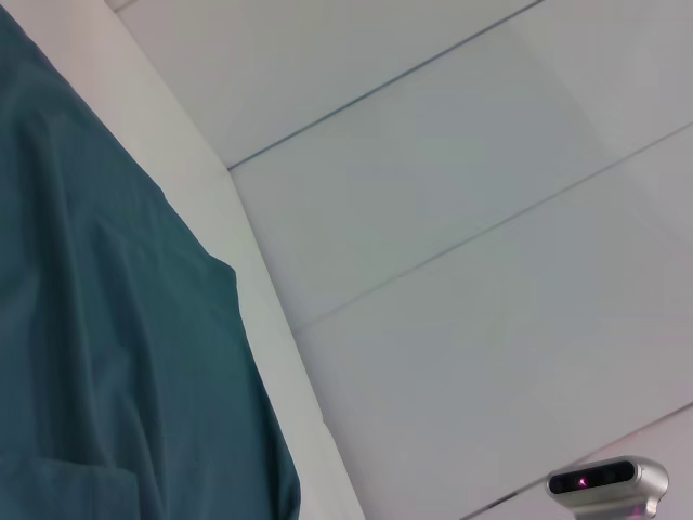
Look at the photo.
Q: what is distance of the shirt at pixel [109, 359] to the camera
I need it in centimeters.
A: It's roughly 40.6 cm from the lens.
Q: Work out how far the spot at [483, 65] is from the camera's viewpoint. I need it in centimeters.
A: 123.9 cm or so.
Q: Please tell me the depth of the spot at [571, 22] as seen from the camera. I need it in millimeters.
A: 1230 mm from the camera.
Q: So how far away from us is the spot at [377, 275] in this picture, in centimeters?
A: About 110.4 cm.
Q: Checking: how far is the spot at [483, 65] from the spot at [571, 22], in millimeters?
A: Just about 176 mm.
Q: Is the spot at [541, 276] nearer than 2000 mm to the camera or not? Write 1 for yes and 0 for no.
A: 1
